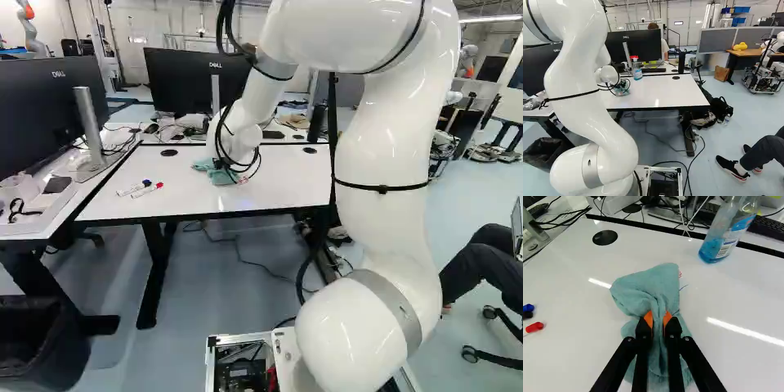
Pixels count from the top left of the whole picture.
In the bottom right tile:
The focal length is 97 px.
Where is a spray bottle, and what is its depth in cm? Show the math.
Position in the image: (726, 235)
Edges: (713, 218), (742, 234)
Apparent size = √((742 − 713)² + (234 − 218)²) = 33 px
Real size ≈ 7.8 cm
Depth = focal length × real size / apparent size = 97 × 7.8 / 33 = 22.9 cm
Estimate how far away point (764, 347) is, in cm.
19.1
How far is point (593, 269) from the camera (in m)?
0.284
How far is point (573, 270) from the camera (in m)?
0.283
